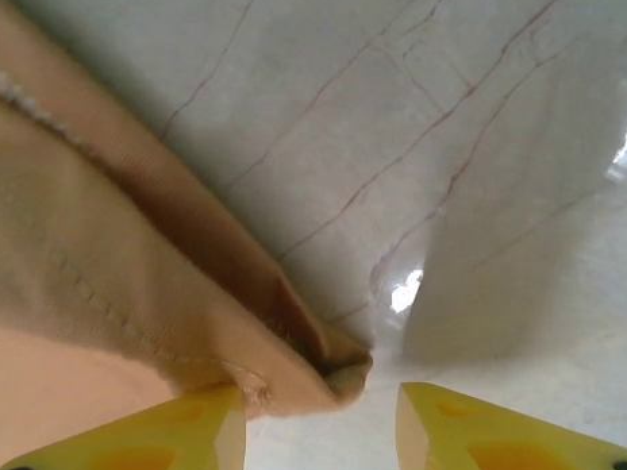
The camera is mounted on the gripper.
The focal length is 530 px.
Operator: What depth does the camera see the spot at 422,237 at (cm)?
Robot: 7.9
Operator: the camera and the spot at 211,222 more than 4 cm apart? Return a boolean.
Robot: true
Operator: Quick one: depth of the spot at 376,151 (cm)?
Robot: 7.1
Operator: I want to know how far the spot at 124,231 is from the camera. I need it in cm.
Robot: 8.0
Operator: Let me know the depth of the spot at 42,286. I need it in cm.
Robot: 8.6
Operator: What's the 3D distance the spot at 291,126 to the spot at 124,231 (cm)?
Robot: 3.0
Operator: What is the distance between the camera and the spot at 222,380 (cm)?
Robot: 9.1
Operator: Estimate how far from the lens the spot at 291,126 is. I need it in cm.
Robot: 7.1
